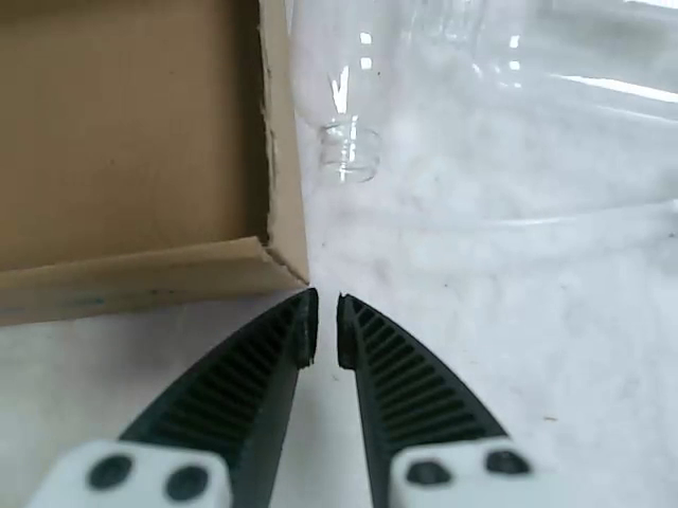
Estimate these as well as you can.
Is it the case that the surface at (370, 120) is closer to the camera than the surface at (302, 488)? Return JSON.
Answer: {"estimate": false}
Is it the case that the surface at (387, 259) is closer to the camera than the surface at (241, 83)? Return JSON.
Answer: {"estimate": true}
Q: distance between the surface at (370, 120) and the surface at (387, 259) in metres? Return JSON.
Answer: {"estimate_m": 0.053}
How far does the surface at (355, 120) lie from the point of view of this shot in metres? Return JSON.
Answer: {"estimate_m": 0.178}
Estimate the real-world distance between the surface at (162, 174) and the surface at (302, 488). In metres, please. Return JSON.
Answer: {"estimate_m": 0.124}
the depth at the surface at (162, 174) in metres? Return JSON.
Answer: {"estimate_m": 0.187}
